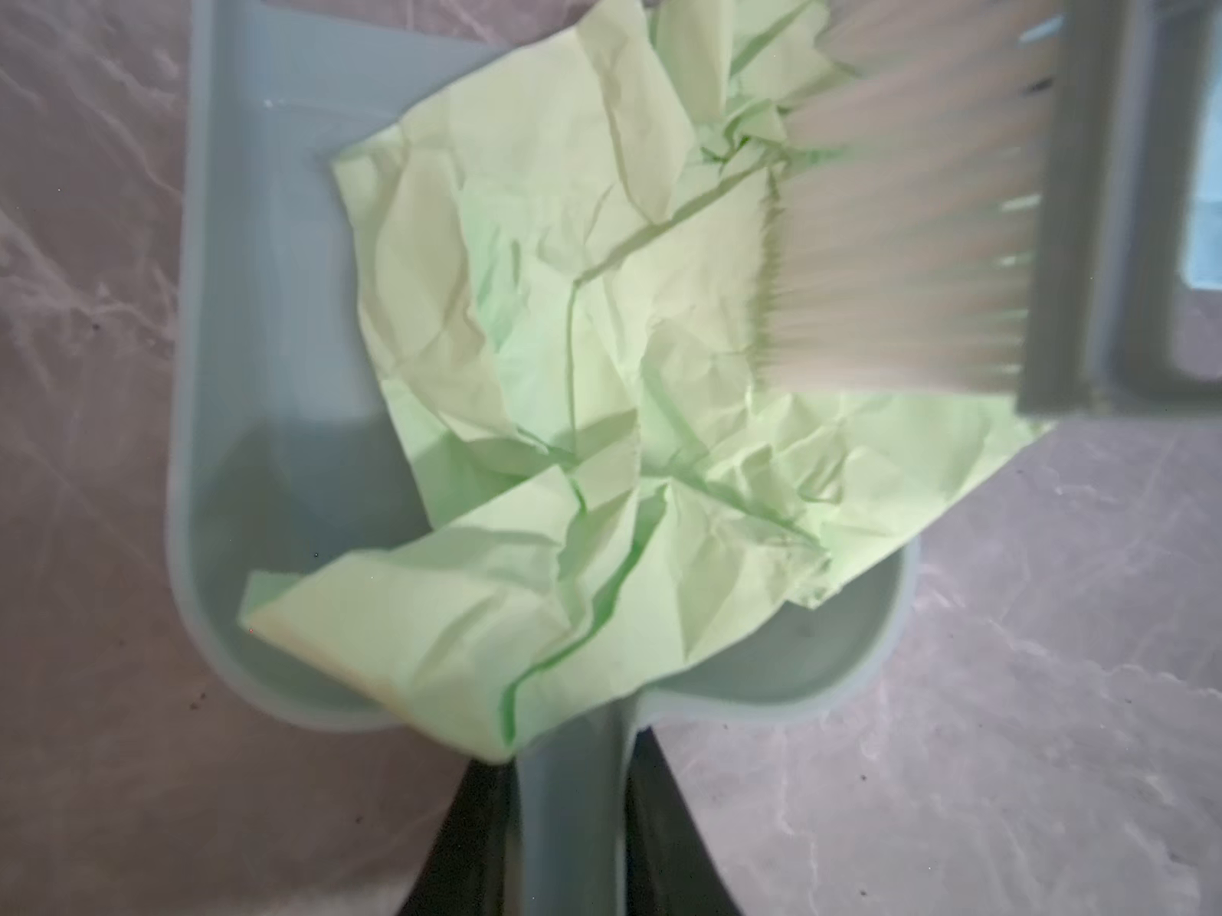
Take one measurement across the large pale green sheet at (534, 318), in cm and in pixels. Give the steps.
Physical span ~ 10.1 cm
Edge pixels: (426, 101), (705, 657)
Span in the image = sqrt((705 - 426)**2 + (657 - 101)**2) = 622 px
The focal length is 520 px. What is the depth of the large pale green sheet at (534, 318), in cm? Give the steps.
Distance from the camera = focal length * physical span / span in the image = 520 * 10.1 / 622 = 8.4 cm
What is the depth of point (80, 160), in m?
0.090
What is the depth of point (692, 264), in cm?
9.7
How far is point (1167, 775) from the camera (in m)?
0.131
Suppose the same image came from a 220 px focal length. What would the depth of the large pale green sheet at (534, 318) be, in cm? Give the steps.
Distance from the camera = focal length * physical span / span in the image = 220 * 10.1 / 622 = 3.6 cm
